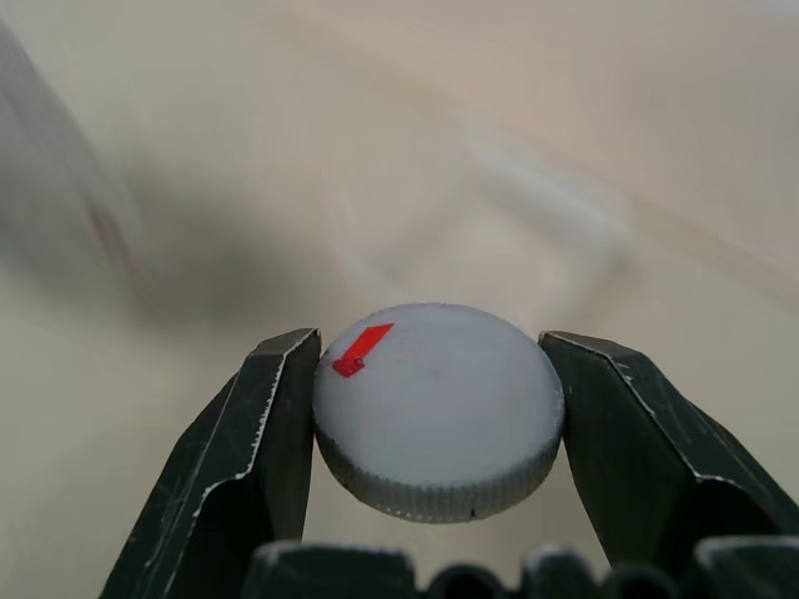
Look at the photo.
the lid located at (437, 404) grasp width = 43 millimetres.
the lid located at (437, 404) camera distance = 83 millimetres.
